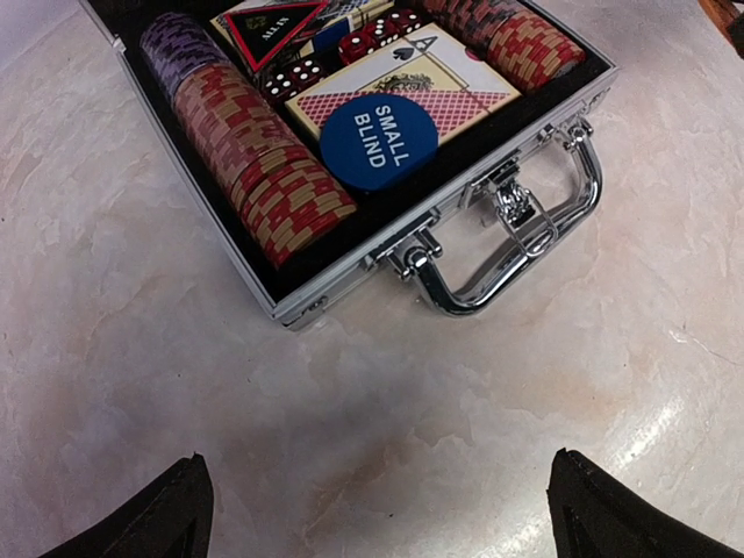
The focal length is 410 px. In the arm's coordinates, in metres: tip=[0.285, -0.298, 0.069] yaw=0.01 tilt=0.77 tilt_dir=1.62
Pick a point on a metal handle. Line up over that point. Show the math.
Metal handle: pixel (466, 302)
Going straight down, the gripper lands at: (384, 454)
Offset right in the picture ≈ 0.035 m
Offset up in the picture ≈ 0.059 m
Picture right, in the arm's axes = (cos(yaw), sin(yaw)) = (cos(0.01), sin(0.01)) = (1.000, 0.010)
Picture up, in the arm's axes = (-sin(yaw), cos(yaw)) = (-0.010, 1.000)
Move = offset right · picture right + offset up · picture up = 0.035 · (1.000, 0.010) + 0.059 · (-0.010, 1.000) = (0.034, 0.059) m
New position = tip + move = (0.285, -0.298) + (0.034, 0.059) = (0.319, -0.239) m
Length of the move = √(0.034² + 0.059²) = 0.068 m
Lined up already (within 0.02 m)? 0.068 ≥ 0.02, so no
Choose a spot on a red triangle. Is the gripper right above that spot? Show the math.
Red triangle: pixel (280, 35)
Going straight down, the gripper lands at: (384, 454)
Offset right in the picture ≈ -0.045 m
Offset up in the picture ≈ 0.189 m
Picture right, in the arm's axes = (cos(yaw), sin(yaw)) = (cos(0.01), sin(0.01)) = (1.000, 0.010)
Picture up, in the arm's axes = (-sin(yaw), cos(yaw)) = (-0.010, 1.000)
Move = offset right · picture right + offset up · picture up = -0.045 · (1.000, 0.010) + 0.189 · (-0.010, 1.000) = (-0.047, 0.189) m
New position = tip + move = (0.285, -0.298) + (-0.047, 0.189) = (0.238, -0.109) m
Length of the move = √((-0.047)² + 0.189²) = 0.195 m
Lined up (within 0.02 m)? 0.195 ≥ 0.02, so no
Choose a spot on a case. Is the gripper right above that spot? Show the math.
Case: pixel (477, 167)
Going straight down, the gripper lands at: (384, 454)
Offset right in the picture ≈ 0.039 m
Offset up in the picture ≈ 0.106 m
Picture right, in the arm's axes = (cos(yaw), sin(yaw)) = (cos(0.01), sin(0.01)) = (1.000, 0.010)
Picture up, in the arm's axes = (-sin(yaw), cos(yaw)) = (-0.010, 1.000)
Move = offset right · picture right + offset up · picture up = 0.039 · (1.000, 0.010) + 0.106 · (-0.010, 1.000) = (0.038, 0.106) m
New position = tip + move = (0.285, -0.298) + (0.038, 0.106) = (0.323, -0.192) m
Length of the move = √(0.038² + 0.106²) = 0.113 m
Lined up (within 0.02 m)? 0.113 ≥ 0.02, so no
